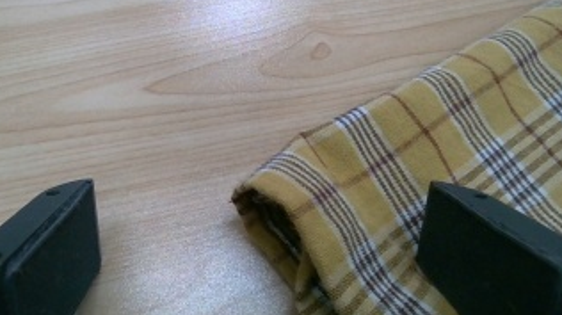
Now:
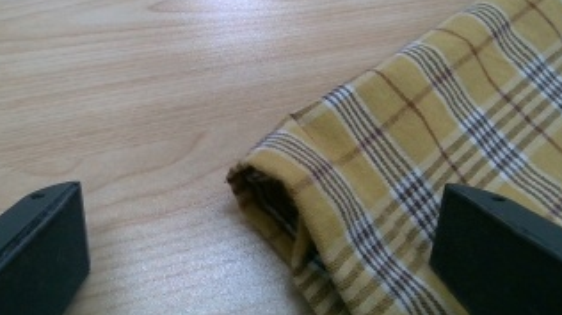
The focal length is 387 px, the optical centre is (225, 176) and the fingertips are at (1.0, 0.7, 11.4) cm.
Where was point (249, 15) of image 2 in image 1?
[259, 97]
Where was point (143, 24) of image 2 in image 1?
[138, 110]
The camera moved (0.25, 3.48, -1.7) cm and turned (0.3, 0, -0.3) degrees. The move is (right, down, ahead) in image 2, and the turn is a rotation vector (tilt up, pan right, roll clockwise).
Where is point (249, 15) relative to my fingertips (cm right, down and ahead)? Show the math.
Same point in image 1: (259, 97)
Lens distortion: small
Without the rotation = (259, 97) rotated by (-0.3, 0, 0.3) degrees = (259, 99)
Shift in y = 99 - 15 = 84 px
Pixels from centre = 99 - 176 = -77 px
Depth = (focal length · move down - pixels from centre · move ahead) / shift = (387 · 3.48 - (-77) · (-1.7)) / 84 = (1346.76 - 130.9) / 84 = 1215.86 / 84 = 14.5 cm
Right of the camera = (x - centre x) · depth / focal length = (249 - 225) · 14.5 / 387 = 0.9 cm
Down from the camera = (y - centre y) · depth / focal length = (15 - 176) · 14.5 / 387 = -6.0 cm
Offset = (right, down, depth) - fingertips = (0.9, -6.0, 14.5) - (1.0, 0.7, 11.4) = (-0.1, -6.7, 3.1) cm
Between the fingers? no
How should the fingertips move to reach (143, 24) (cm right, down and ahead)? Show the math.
Same point in image 1: (138, 110)
Lens distortion: small
Without the rotation = (138, 110) rotated by (-0.3, 0, 0.3) degrees = (138, 112)
Shift in y = 112 - 24 = 88 px
Pixels from centre = 112 - 176 = -64 px
Depth = (focal length · move down - pixels from centre · move ahead) / shift = (387 · 3.48 - (-64) · (-1.7)) / 88 = (1346.76 - 108.8) / 88 = 1237.96 / 88 = 14.1 cm
Right of the camera = (x - centre x) · depth / focal length = (143 - 225) · 14.1 / 387 = -3.0 cm
Down from the camera = (y - centre y) · depth / focal length = (24 - 176) · 14.1 / 387 = -5.5 cm
Offset = (right, down, depth) - fingertips = (-3.0, -5.5, 14.1) - (1.0, 0.7, 11.4) = (-4.0, -6.2, 2.7) cm
Between the fingers? no
